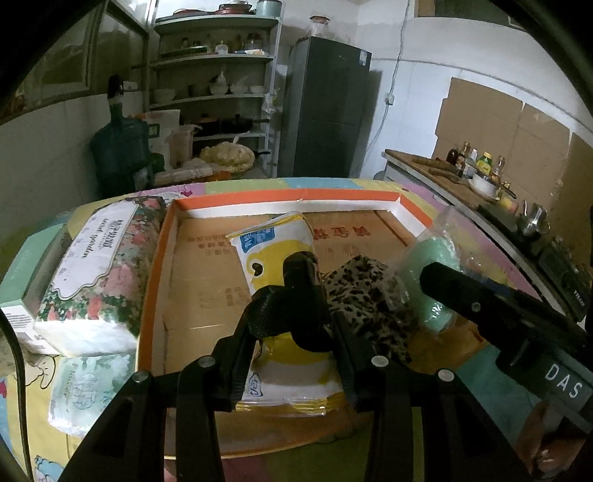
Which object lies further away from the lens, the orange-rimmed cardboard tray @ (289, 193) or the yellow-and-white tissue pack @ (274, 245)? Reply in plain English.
I think the orange-rimmed cardboard tray.
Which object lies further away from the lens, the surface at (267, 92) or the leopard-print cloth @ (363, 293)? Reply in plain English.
I think the surface at (267, 92).
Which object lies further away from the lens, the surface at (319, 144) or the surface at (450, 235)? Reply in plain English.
I think the surface at (319, 144).
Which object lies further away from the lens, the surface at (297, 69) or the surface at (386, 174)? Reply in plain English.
I think the surface at (297, 69).
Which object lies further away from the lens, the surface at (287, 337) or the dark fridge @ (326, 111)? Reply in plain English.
I think the dark fridge @ (326, 111).
